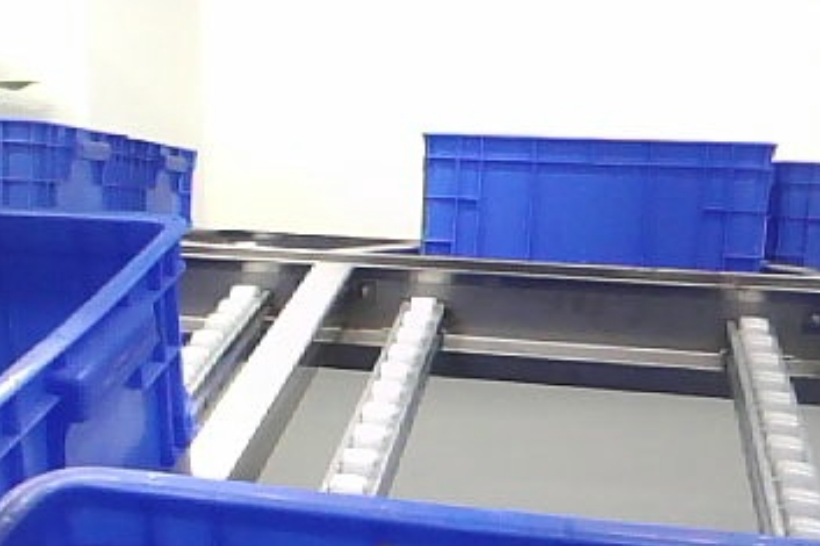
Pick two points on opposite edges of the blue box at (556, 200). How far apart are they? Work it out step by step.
Physical size: about 41.8 cm
Endpoints: (426, 197), (768, 207)
Size in the image = sqrt((768 - 426)^2 + (207 - 197)^2) = 342 px
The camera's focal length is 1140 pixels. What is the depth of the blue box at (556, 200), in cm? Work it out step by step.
Depth = focal length * physical size / size in the image = 1140 * 41.8 / 342 = 139.3 cm
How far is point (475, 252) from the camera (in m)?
1.482
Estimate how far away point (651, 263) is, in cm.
143.7
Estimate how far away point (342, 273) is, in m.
1.108
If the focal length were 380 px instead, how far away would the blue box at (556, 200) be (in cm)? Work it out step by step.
Depth = focal length * physical size / size in the image = 380 * 41.8 / 342 = 46.4 cm
